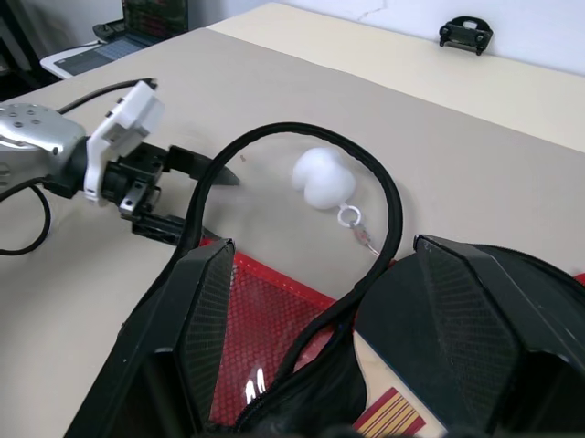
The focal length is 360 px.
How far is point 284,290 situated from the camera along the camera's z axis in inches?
10.87

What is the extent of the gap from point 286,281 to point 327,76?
400 mm

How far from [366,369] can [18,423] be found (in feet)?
0.77

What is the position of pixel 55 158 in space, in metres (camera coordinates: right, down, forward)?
(-0.186, -0.048, 0.279)

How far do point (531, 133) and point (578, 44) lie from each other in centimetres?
22.3

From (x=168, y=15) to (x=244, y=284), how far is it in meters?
0.92

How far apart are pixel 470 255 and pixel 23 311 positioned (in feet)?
1.12

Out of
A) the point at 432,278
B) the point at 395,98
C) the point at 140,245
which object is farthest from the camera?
the point at 395,98

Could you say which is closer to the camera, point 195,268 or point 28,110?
point 195,268

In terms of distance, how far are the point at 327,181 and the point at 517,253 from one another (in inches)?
6.78

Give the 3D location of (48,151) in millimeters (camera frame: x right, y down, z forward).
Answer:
(-189, -53, 275)

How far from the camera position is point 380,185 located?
1.224 feet

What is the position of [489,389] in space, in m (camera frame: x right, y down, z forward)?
(0.037, 0.032, 0.066)

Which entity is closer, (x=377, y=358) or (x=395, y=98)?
(x=377, y=358)

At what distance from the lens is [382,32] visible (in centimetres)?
69.0

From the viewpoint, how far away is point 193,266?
0.08 m

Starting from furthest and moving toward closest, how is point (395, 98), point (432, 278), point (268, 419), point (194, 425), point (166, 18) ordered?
point (166, 18), point (395, 98), point (268, 419), point (432, 278), point (194, 425)

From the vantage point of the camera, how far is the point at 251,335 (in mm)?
259

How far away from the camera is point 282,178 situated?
38.7 centimetres

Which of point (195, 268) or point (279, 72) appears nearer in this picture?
point (195, 268)

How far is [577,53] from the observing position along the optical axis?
538 mm

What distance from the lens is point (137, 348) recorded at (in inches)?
2.37

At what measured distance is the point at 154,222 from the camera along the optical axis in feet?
1.03
